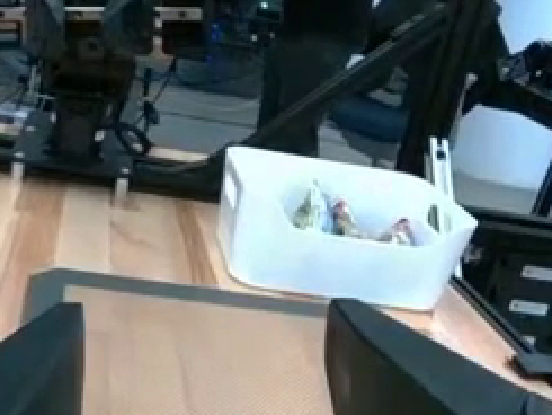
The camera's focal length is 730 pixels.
Operator: Point [136, 246] and point [208, 380]: which of them is farther from the lens?
Robot: Point [136, 246].
Operator: Point [147, 343] and point [98, 258]: which of them is farther from the lens?
Robot: Point [98, 258].
Operator: Point [208, 323] and point [264, 278]: which of them is farther from the lens?
Robot: Point [264, 278].
Operator: the camera and point [397, 303] less than 40 centimeters apart?
Robot: No.
Operator: I'm wondering how far point [208, 380] is from point [147, 343].
Robot: 5 centimeters.
Operator: Can you estimate how far point [264, 278] is from point [98, 258]?
Robot: 14 centimeters.
